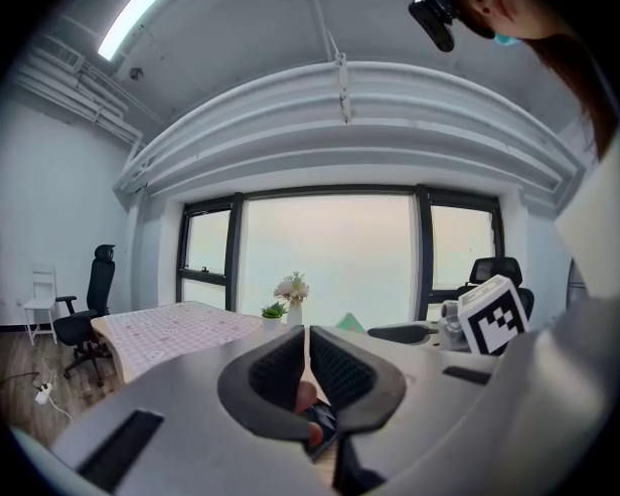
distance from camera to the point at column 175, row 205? The point at column 175, row 205 lies at roughly 1.50 m from the camera.
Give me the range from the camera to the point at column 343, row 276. The distance between the lens and the point at column 343, row 276 is 1.20 m.
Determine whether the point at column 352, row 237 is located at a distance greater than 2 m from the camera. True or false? false
